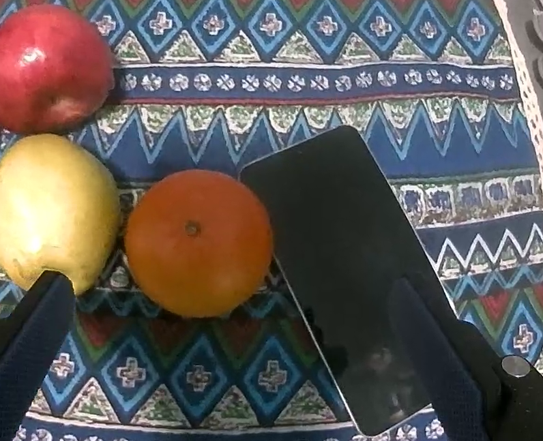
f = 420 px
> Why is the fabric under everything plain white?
It isn't; it's patterned and mostly blue
> distance from camera to the spot at column 467, row 339?
About 8.3 cm.
> Any idea how far the spot at column 83, row 128 is from the point at pixel column 320, row 51?
About 15.2 cm.
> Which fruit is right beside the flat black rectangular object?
The orange one
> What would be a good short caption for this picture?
Fruit and a phone-like slab on patterned fabric
> Estimate the camera's range to the point at pixel column 320, row 51.
About 24.7 cm.
> Which one is closer up, the spot at column 106, row 114 or the spot at column 125, row 429?
The spot at column 125, row 429.
